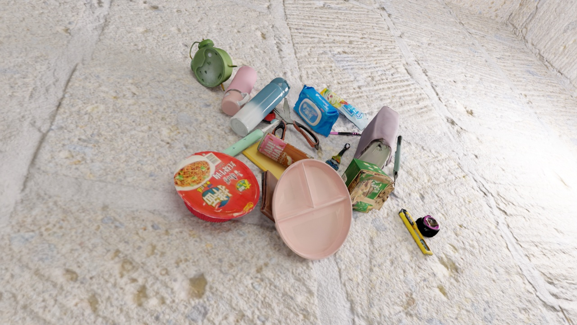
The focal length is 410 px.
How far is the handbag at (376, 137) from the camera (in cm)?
123.1
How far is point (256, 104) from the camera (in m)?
1.131
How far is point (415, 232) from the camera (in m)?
1.111
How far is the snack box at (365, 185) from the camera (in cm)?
110.8
